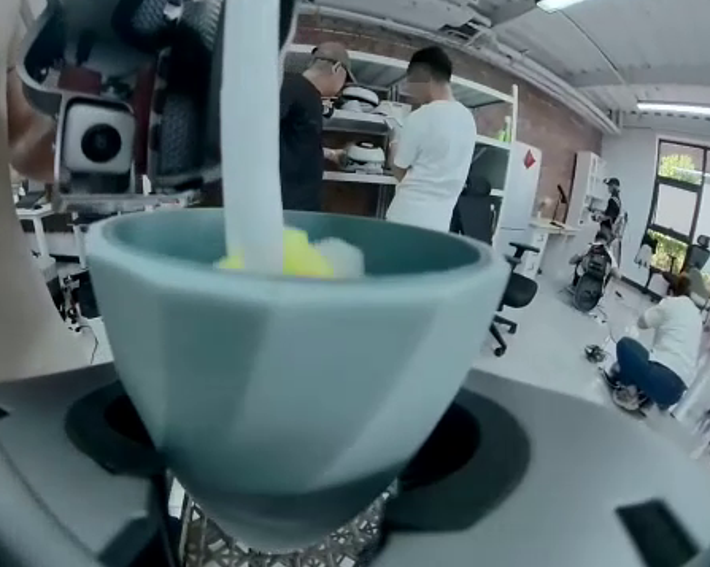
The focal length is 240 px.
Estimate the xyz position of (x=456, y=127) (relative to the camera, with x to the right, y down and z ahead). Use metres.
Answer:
(0.487, -0.659, 0.923)

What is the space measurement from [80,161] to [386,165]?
2015 millimetres

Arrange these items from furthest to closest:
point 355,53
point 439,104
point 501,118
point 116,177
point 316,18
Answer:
point 501,118 → point 316,18 → point 355,53 → point 439,104 → point 116,177

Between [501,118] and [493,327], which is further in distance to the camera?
[501,118]

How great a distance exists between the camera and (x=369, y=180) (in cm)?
157.9

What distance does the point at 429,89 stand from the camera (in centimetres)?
89.9

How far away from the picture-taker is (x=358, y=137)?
75.90 inches

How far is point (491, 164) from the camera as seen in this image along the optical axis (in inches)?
81.47

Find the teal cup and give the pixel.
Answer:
(286, 345)

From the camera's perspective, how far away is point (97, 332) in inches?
36.16

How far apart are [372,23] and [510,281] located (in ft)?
7.956

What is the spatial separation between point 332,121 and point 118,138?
1.763m

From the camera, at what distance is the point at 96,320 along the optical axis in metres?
0.876

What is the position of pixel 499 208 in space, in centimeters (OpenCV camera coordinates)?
(135.8, -62.5, 206.8)

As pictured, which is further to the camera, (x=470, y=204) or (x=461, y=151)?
(x=470, y=204)

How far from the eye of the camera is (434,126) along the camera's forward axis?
2.988ft

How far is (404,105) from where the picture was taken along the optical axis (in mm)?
1521

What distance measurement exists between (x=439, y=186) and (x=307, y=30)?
6.261 feet
